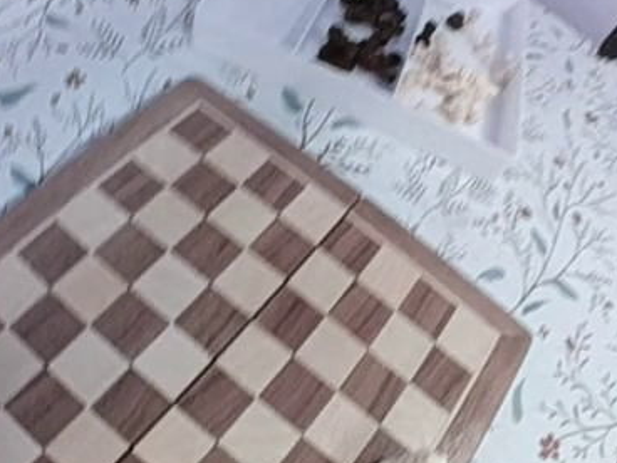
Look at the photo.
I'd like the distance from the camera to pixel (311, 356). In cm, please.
29.5

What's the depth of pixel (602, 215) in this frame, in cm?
45.6

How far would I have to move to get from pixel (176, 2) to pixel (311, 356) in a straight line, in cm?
32.0

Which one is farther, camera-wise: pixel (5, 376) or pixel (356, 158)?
pixel (356, 158)

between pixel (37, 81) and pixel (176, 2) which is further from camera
pixel (176, 2)

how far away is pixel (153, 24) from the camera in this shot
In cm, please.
42.7

